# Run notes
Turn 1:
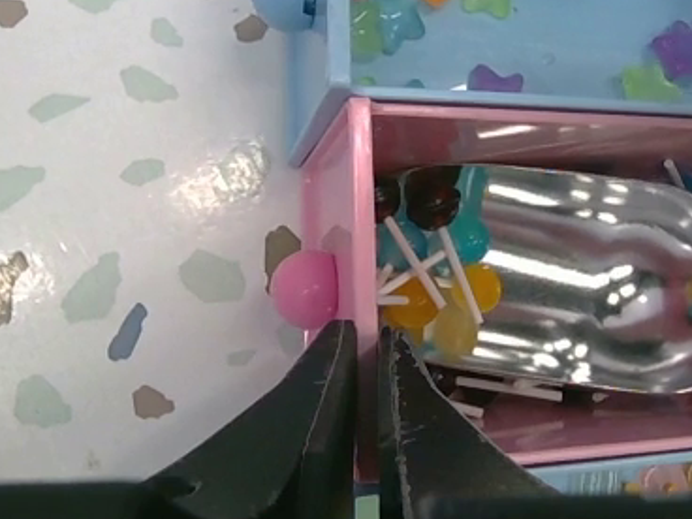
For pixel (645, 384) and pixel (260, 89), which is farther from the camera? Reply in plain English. Pixel (260, 89) lies farther out.
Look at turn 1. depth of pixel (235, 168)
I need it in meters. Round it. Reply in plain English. Maybe 0.21 m.
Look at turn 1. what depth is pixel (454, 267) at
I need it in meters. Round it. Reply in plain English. I'd say 0.19 m.
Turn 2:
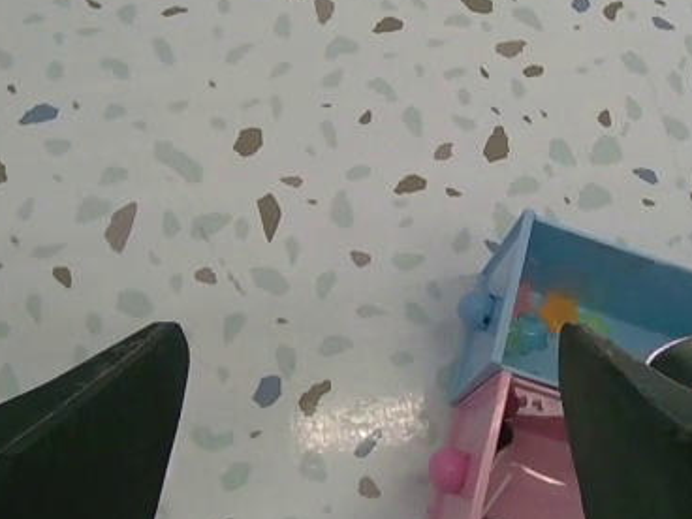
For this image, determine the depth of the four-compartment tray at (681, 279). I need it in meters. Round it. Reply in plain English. I'd estimate 0.33 m.
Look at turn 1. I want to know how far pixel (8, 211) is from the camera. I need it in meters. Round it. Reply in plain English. Depth: 0.20 m.
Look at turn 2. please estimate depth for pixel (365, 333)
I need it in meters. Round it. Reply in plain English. The depth is 0.37 m.
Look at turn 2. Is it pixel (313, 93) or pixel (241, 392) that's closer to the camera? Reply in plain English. Pixel (241, 392) is nearer.
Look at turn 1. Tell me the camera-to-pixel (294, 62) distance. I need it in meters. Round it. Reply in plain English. About 0.21 m.
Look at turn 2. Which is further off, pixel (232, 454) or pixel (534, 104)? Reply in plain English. My answer is pixel (534, 104).
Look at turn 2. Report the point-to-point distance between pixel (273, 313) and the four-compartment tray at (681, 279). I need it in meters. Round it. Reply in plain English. It's about 0.20 m.
